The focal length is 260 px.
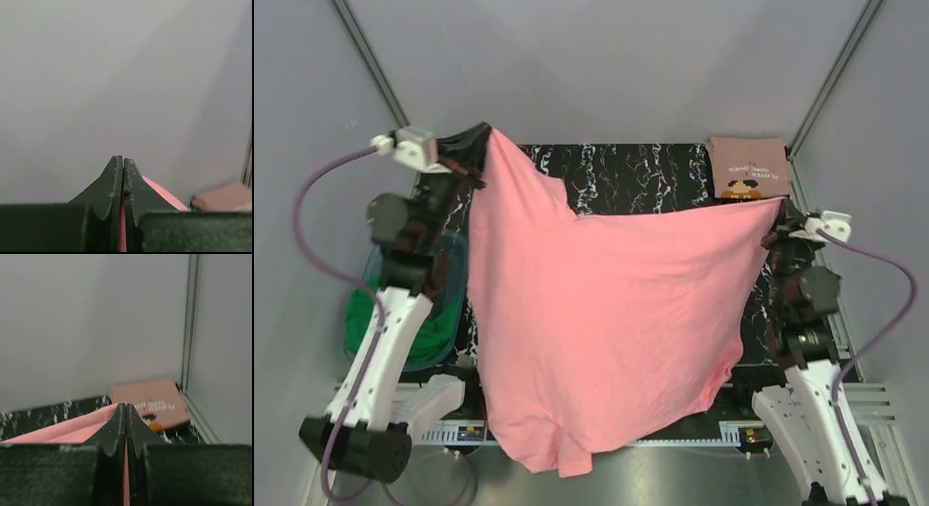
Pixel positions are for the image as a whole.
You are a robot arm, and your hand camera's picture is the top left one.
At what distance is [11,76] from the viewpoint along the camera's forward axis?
21.29 inches

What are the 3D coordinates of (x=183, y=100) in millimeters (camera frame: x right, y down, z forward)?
(174, -76, 778)

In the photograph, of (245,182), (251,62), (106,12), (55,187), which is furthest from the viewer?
(245,182)

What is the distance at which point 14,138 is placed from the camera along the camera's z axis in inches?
22.63

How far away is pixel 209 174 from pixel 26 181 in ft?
2.066

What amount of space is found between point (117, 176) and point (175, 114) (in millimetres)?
680

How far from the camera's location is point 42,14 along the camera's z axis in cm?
53.9

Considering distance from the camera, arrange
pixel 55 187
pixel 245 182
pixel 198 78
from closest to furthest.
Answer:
1. pixel 55 187
2. pixel 198 78
3. pixel 245 182

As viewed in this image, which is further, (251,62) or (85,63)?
(251,62)

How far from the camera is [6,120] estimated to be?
0.557 metres

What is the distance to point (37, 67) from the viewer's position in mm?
560

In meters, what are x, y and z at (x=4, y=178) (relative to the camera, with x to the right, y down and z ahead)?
(-0.279, 0.121, 0.586)

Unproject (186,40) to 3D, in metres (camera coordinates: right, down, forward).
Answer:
(0.170, -0.240, 0.727)

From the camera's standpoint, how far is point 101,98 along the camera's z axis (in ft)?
2.131

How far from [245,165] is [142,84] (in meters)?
0.599

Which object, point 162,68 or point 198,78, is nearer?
point 162,68

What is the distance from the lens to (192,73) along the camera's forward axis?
76.7 centimetres

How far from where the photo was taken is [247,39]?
83.7 centimetres

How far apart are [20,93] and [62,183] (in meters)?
0.252

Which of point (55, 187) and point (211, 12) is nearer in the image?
point (55, 187)

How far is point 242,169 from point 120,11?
765mm

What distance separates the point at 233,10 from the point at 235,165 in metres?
0.551

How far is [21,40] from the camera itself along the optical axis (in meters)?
0.533
